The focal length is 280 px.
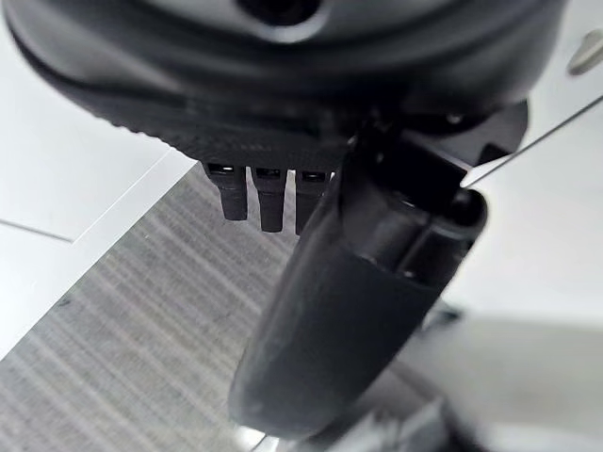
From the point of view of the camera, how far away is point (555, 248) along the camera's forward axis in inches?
10.95

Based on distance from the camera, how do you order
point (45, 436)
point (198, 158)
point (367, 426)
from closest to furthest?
point (198, 158)
point (367, 426)
point (45, 436)

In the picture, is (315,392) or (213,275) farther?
(213,275)

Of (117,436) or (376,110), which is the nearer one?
(376,110)

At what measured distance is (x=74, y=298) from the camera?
0.598 m

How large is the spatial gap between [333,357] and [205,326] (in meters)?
0.609

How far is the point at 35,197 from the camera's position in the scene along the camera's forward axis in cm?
39.7

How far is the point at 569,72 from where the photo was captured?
0.486 feet

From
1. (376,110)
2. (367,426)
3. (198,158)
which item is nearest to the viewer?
(376,110)

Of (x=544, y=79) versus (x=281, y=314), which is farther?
(x=544, y=79)

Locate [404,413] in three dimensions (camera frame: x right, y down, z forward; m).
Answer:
(0.043, 0.084, 0.136)

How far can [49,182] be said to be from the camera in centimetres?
39.9

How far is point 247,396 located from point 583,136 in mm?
235

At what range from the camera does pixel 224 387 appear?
582mm

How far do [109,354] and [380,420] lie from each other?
0.650 meters

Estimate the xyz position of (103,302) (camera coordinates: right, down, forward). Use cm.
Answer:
(-43.8, 13.6, 60.0)

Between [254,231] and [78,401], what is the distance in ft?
1.574

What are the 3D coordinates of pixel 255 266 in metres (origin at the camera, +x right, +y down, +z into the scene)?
(-0.126, 0.065, 0.630)

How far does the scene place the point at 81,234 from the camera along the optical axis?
1.706 ft

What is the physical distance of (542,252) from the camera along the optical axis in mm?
298

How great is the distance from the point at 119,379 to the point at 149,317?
0.422 ft

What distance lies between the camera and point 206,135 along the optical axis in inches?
2.49

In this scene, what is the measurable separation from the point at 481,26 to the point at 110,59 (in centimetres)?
5.4
